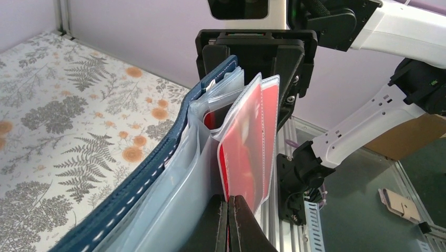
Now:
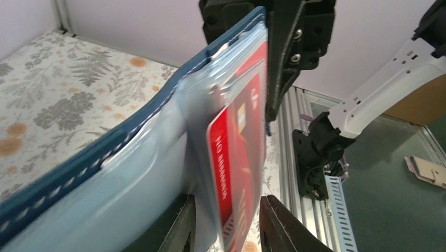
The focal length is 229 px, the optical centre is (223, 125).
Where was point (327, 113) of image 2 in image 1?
[311, 142]
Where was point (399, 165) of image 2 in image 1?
[373, 196]
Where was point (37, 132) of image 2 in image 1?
[23, 132]
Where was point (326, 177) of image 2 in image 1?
[305, 202]
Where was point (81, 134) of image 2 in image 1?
[69, 139]
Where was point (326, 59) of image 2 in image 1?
[314, 89]
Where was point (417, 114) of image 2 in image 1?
[392, 149]
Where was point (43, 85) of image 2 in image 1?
[35, 85]
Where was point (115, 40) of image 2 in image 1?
[114, 47]
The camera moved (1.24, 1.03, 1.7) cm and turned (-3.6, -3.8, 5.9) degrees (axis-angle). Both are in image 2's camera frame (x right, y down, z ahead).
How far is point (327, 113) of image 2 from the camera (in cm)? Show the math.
Match in image 1: (311, 142)
Lens distortion: small
Without the rotation = (311, 142) rotated by (3.6, 3.8, -5.9) degrees = (329, 118)
Parallax in y = 118 - 113 = 5 px, too small to triangulate
Depth ≈ 47.9 cm
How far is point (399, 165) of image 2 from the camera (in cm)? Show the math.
Match in image 1: (373, 196)
Lens distortion: small
Without the rotation = (373, 196) rotated by (3.6, 3.8, -5.9) degrees = (399, 167)
Parallax in y = 167 - 165 = 2 px, too small to triangulate
Depth ≈ 67.1 cm
